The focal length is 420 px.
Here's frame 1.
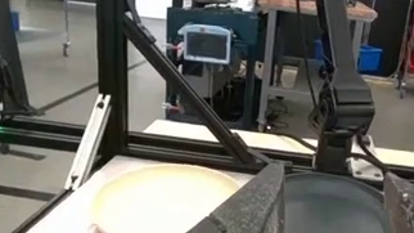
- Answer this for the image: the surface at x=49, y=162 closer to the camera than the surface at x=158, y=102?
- Yes
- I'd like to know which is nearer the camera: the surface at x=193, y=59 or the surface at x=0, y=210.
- The surface at x=0, y=210
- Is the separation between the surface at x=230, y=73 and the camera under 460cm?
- Yes
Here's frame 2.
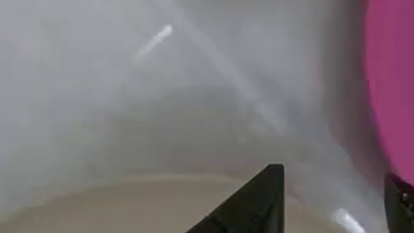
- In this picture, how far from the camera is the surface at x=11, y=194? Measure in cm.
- 17cm
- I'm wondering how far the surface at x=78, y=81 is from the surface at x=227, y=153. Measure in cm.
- 6cm
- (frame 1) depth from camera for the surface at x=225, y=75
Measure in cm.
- 279cm
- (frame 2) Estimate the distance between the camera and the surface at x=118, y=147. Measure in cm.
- 17cm
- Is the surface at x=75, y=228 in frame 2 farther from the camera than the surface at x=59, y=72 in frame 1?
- No
